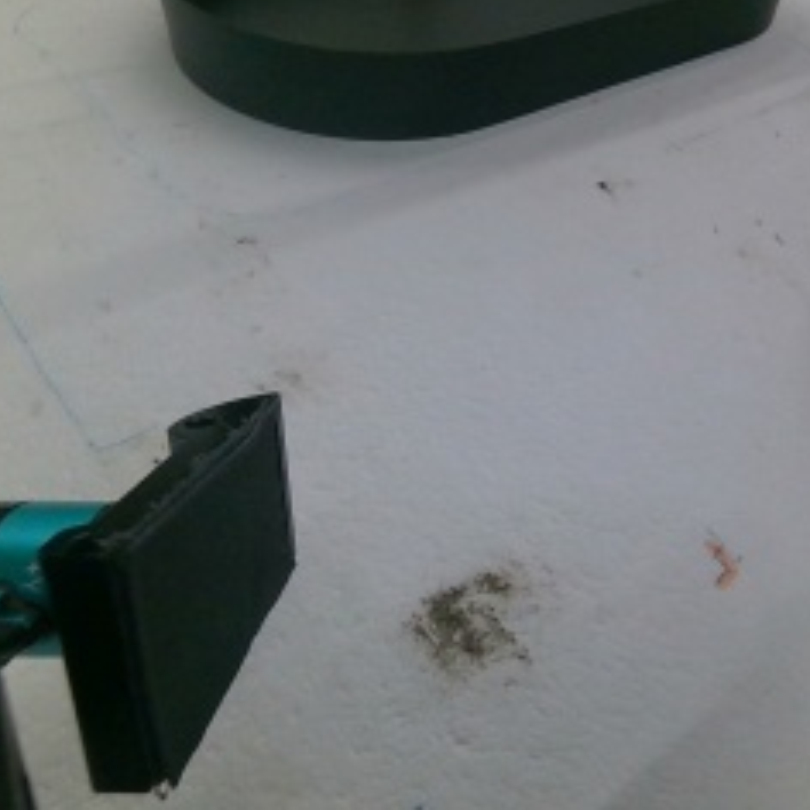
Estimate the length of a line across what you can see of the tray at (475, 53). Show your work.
Actual size: about 19.5 cm
Opposite edges: (180, 63), (681, 63)
Size in the image = 681 - 180 = 501 px
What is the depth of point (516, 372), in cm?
19.0
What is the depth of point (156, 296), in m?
0.193
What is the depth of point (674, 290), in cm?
21.8
